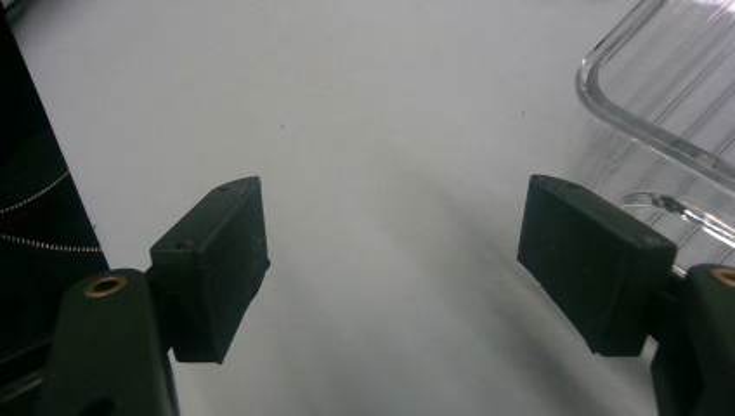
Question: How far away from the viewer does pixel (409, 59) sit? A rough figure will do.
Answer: ~18 cm

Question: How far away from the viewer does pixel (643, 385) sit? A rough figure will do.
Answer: ~11 cm

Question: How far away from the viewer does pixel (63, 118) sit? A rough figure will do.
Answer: ~26 cm

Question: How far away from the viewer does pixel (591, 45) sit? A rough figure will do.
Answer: ~15 cm

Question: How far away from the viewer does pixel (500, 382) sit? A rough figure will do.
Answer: ~12 cm

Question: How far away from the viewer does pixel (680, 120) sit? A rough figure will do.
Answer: ~13 cm

